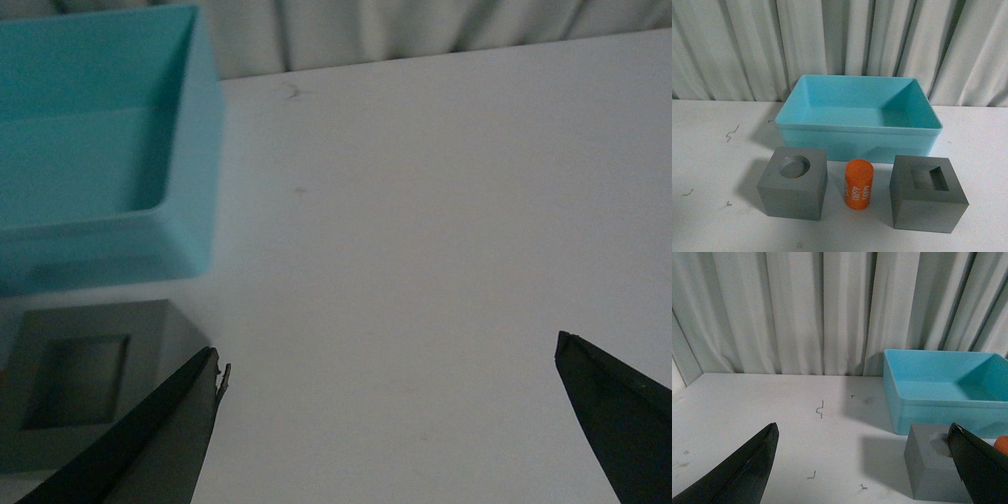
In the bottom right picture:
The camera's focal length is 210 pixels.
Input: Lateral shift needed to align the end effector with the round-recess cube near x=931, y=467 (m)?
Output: 0.119 m to the right or so.
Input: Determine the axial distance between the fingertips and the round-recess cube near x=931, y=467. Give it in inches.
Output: 4.4 in along the approach axis.
